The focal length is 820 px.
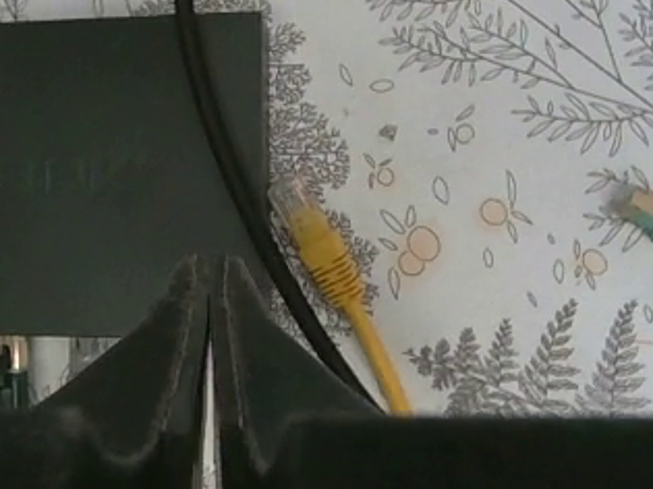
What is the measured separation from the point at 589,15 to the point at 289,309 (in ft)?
0.437

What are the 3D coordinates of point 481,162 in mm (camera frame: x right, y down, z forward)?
(49, -27, 267)

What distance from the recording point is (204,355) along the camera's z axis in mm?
100

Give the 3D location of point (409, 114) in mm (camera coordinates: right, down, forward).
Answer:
(26, -42, 267)

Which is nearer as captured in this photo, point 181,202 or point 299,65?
point 181,202

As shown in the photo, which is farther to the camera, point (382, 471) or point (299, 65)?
point (299, 65)

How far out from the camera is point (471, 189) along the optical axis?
267 mm

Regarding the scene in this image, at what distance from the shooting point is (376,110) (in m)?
0.267

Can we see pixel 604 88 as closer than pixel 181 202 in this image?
No

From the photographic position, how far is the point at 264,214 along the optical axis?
245mm

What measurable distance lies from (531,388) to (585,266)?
0.137 feet

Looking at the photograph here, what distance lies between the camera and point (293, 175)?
10.53 inches

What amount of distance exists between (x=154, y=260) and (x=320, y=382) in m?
0.162

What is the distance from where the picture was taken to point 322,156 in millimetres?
267

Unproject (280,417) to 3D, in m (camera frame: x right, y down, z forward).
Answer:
(-0.004, 0.016, 0.079)

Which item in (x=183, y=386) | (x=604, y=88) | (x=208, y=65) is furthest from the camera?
(x=604, y=88)

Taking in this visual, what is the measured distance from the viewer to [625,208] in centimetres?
26.6

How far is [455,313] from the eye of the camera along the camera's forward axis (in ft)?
0.881

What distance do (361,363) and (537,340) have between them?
5.5cm

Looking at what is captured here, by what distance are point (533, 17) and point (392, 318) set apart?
0.106m

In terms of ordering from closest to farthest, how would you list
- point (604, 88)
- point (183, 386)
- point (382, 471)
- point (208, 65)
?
point (382, 471), point (183, 386), point (208, 65), point (604, 88)

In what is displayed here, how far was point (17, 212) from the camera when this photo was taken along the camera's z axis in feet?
0.802

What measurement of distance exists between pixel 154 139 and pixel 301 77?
0.055 metres
